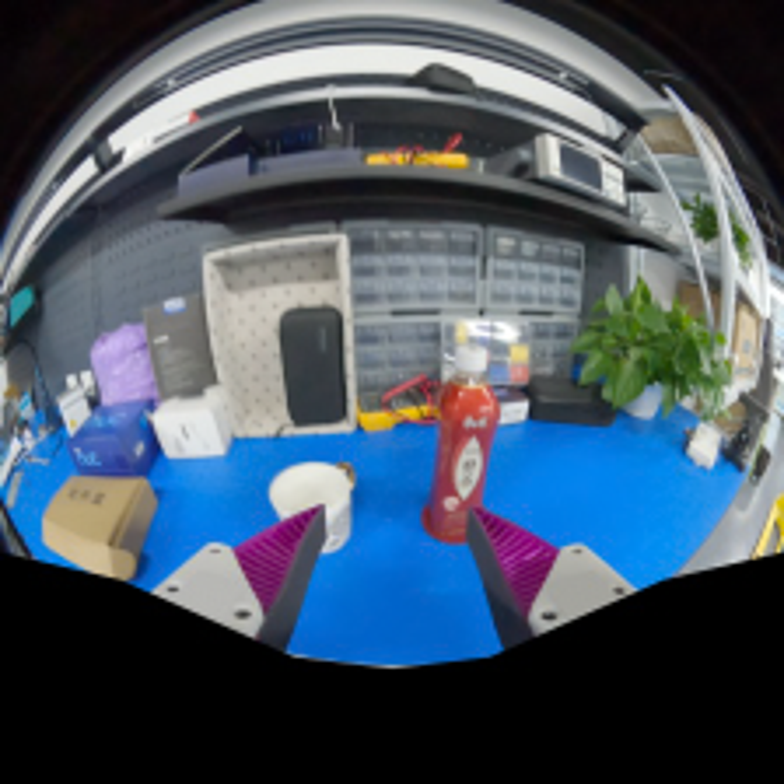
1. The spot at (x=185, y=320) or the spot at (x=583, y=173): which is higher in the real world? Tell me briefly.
The spot at (x=583, y=173) is higher.
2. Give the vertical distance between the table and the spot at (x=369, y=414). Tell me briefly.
Its height is 0.040 m.
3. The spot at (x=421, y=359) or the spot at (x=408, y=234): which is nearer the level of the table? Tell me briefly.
The spot at (x=421, y=359) is lower.
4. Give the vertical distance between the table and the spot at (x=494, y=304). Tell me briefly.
It's 0.218 m up.
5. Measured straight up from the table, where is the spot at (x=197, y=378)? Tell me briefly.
Its height is 0.121 m.
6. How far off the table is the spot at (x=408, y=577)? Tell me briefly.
It's 0.000 m up.
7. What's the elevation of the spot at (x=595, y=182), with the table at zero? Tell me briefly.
It's 0.490 m up.
